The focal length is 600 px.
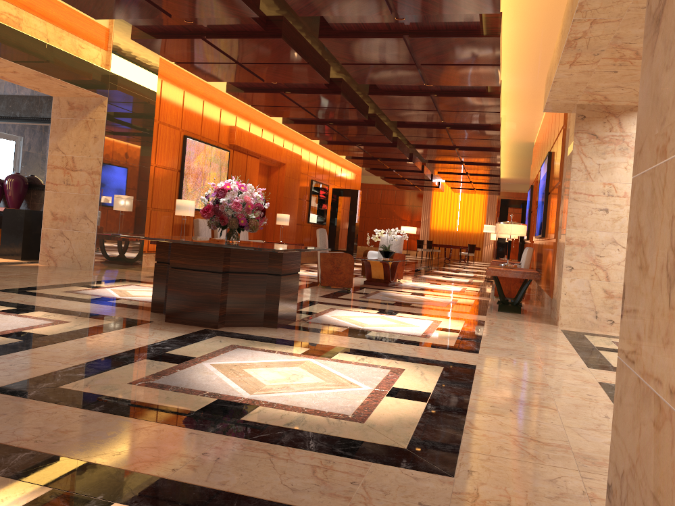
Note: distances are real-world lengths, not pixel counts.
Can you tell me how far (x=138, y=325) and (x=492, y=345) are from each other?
3.17 meters

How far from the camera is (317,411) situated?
10.2ft

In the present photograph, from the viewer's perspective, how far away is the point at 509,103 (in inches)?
532

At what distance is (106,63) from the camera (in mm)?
9366

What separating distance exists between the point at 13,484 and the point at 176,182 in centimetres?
1012

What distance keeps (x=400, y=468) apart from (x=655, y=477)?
115 centimetres

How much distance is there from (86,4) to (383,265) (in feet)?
21.0

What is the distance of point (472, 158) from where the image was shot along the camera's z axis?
1658 cm

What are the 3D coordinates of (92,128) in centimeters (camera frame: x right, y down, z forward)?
(-388, -198, 944)

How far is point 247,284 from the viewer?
5448 millimetres

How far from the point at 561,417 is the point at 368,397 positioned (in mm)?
1082

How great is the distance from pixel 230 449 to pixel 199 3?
537 centimetres

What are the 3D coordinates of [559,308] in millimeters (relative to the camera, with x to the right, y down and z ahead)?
(2741, 683, 7430)

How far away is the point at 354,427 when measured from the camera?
2907mm

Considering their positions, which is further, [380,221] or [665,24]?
[380,221]

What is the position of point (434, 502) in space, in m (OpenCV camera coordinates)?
(0.35, 0.89, 2.16)

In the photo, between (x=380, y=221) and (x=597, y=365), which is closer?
(x=597, y=365)

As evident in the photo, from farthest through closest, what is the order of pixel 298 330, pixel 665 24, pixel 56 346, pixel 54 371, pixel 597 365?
1. pixel 298 330
2. pixel 597 365
3. pixel 56 346
4. pixel 54 371
5. pixel 665 24

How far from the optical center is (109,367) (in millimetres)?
3659

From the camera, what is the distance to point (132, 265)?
412 inches

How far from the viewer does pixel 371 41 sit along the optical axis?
7213 millimetres

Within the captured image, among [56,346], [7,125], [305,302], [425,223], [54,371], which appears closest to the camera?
[54,371]

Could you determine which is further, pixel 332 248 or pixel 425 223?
pixel 425 223
